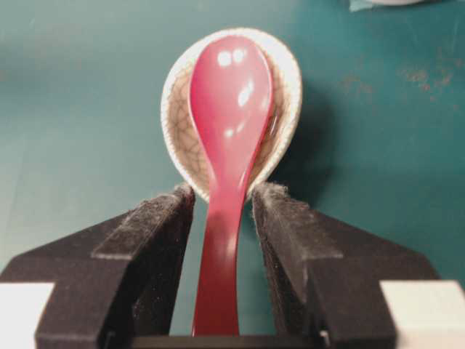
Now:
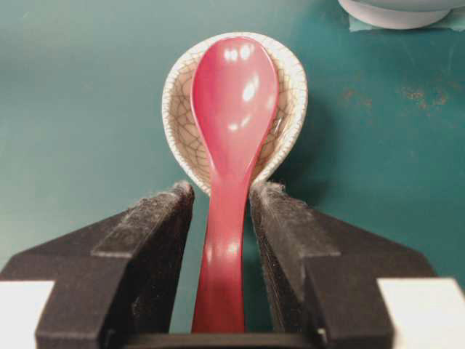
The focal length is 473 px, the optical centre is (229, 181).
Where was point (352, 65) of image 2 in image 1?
[352, 49]
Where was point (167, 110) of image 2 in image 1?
[166, 118]
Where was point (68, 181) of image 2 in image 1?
[82, 187]
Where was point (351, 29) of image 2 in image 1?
[351, 8]
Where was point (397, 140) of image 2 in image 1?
[397, 126]
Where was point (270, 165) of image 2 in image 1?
[266, 168]
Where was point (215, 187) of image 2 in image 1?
[213, 193]
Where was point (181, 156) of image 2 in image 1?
[181, 164]
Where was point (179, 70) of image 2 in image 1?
[176, 75]
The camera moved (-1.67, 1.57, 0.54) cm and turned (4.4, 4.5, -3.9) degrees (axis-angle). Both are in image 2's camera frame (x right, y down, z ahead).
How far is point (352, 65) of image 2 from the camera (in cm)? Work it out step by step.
Same point in image 1: (352, 49)
Lens distortion: small
Without the rotation = (352, 49) rotated by (-4.4, -4.5, 3.9) degrees = (318, 96)
Shift in x = 318 - 352 = -34 px
Pixels from centre = 318 - 229 = 89 px
Depth = (focal length * move right - pixels from centre * move ahead) / shift = (473 * (-1.67) - 89 * 0.54) / (-34) = (-789.91 - 48.06) / (-34) = -837.97 / (-34) = 24.6 cm
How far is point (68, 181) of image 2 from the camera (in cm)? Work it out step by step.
Same point in image 1: (82, 187)
Lens distortion: small
Without the rotation = (82, 187) rotated by (-4.4, -4.5, 3.9) degrees = (38, 212)
Shift in y = 212 - 181 = 31 px
Pixels from centre = 212 - 181 = 31 px
Depth = (focal length * move down - pixels from centre * move ahead) / shift = (473 * 1.57 - 31 * 0.54) / 31 = (742.61 - 16.74) / 31 = 725.87 / 31 = 23.4 cm
